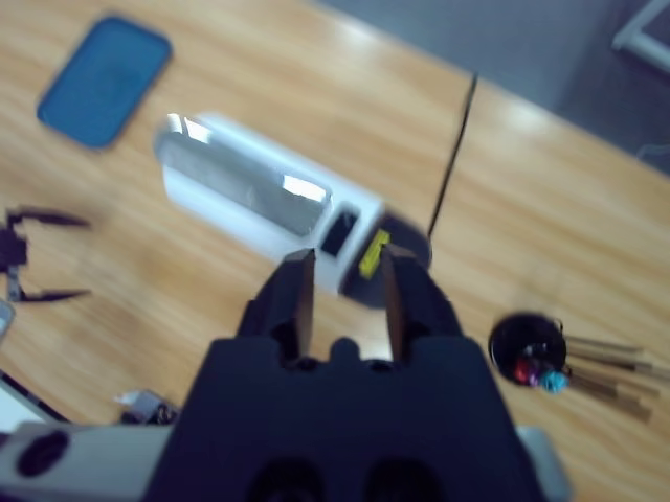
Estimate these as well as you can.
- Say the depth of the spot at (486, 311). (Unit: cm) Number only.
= 46.8
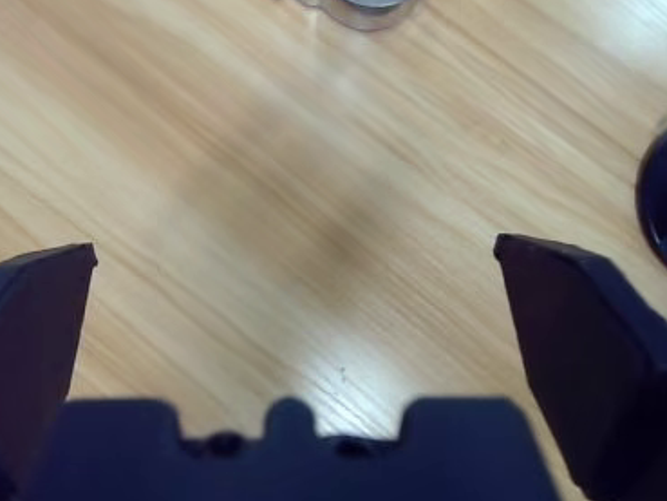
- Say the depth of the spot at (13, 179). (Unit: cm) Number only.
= 29.9
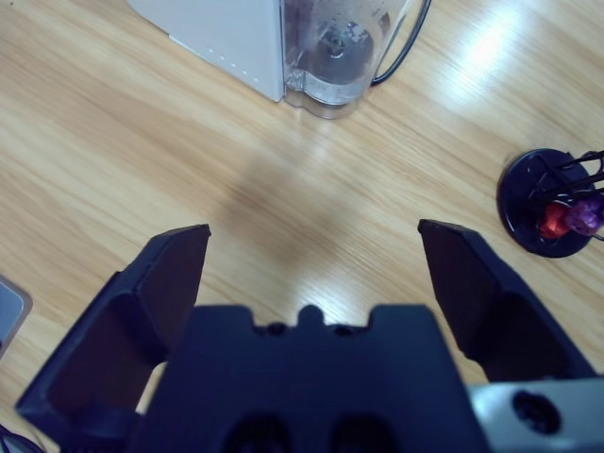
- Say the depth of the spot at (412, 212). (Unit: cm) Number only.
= 27.2
